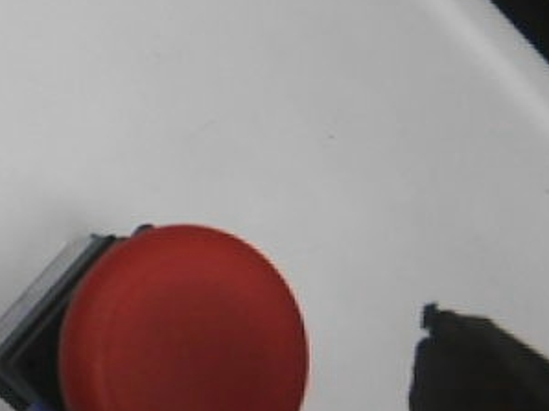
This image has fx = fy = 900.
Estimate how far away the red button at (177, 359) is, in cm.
13.8
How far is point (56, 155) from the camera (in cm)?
20.7
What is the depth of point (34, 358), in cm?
16.0
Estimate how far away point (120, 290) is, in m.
0.130
